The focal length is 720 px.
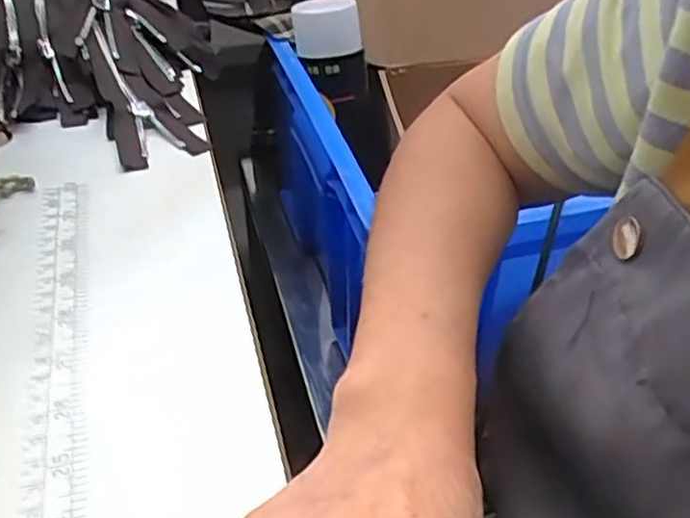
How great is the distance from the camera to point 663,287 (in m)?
0.21

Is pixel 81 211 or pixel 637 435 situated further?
pixel 81 211

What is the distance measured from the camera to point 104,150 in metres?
0.42

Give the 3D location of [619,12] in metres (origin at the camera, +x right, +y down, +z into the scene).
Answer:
(0.108, -0.097, 0.277)

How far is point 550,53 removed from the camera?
0.31 meters

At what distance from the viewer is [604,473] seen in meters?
0.22

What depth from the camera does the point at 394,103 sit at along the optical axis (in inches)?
29.55

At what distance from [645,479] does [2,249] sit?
298mm

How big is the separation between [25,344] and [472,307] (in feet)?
0.61

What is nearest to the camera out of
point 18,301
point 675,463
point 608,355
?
point 675,463

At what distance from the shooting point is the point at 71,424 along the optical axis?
0.28 meters

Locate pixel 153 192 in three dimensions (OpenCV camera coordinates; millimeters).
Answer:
(-104, -37, 400)

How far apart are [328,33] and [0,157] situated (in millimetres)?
322

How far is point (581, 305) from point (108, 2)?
1.259 ft

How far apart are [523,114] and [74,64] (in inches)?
11.10

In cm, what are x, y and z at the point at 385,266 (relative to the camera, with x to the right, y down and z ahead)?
(1.7, 0.3, 29.9)

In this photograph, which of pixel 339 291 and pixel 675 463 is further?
pixel 339 291

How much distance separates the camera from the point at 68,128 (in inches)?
17.30

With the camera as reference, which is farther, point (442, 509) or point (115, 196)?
point (115, 196)

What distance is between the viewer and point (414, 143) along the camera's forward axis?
359 millimetres

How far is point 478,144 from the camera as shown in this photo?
1.140 ft

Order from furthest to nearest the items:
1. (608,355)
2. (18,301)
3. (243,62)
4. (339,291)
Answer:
1. (243,62)
2. (339,291)
3. (18,301)
4. (608,355)

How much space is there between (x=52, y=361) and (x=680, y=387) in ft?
0.77
